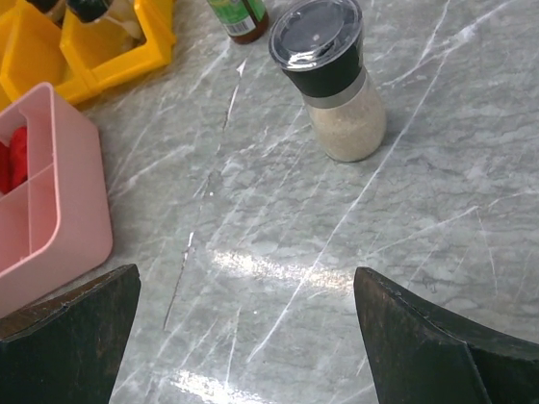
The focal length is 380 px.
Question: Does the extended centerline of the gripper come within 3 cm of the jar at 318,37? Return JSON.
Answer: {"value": false}

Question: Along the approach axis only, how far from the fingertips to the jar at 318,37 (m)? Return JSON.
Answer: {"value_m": 0.164}

